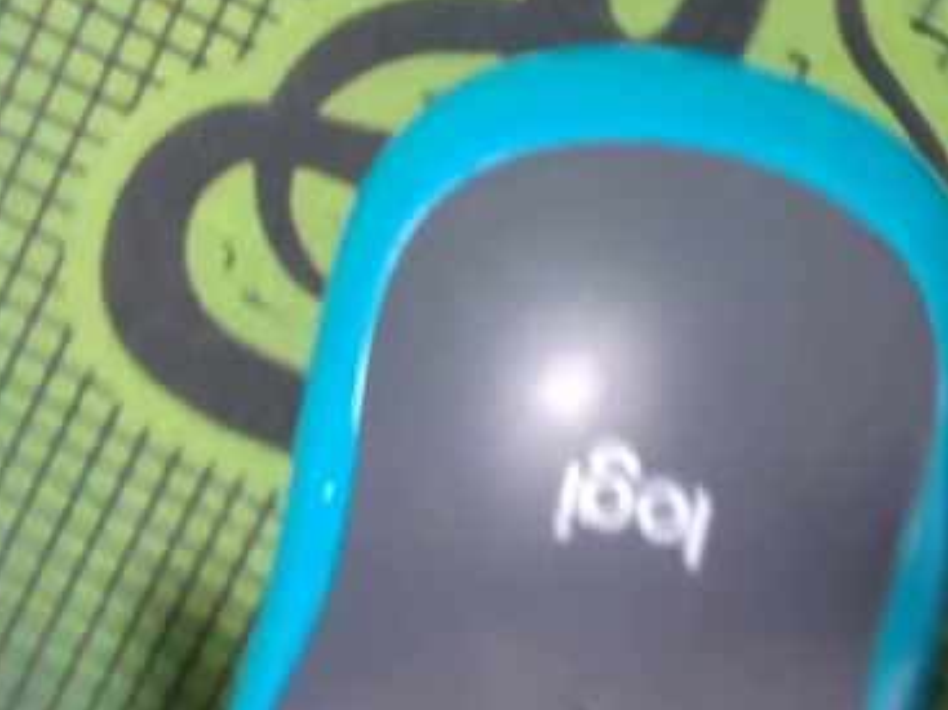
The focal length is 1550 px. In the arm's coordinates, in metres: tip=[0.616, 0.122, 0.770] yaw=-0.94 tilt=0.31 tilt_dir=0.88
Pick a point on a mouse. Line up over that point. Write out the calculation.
Mouse: at (623, 517)
Where the gripper would land: (551, 662)
Offset right in the picture ≈ 0.006 m
Offset up in the picture ≈ 0.012 m
Picture right, in the arm's axes = (cos(yaw), sin(yaw)) = (cos(-0.94), sin(-0.94)) = (0.590, -0.808)
Picture up, in the arm's axes = (-sin(yaw), cos(yaw)) = (0.808, 0.590)
Move = offset right * picture right + offset up * picture up = 0.006 * (0.590, -0.808) + 0.012 * (0.808, 0.590) = (0.013, 0.002) m
Goal = tip + move = (0.616, 0.122) + (0.013, 0.002) = (0.629, 0.124) m
Length of the move = sqrt(0.013^2 + 0.002^2) = 0.013 m
Lined up already (within 0.02 m)? 0.013 < 0.02, so yes
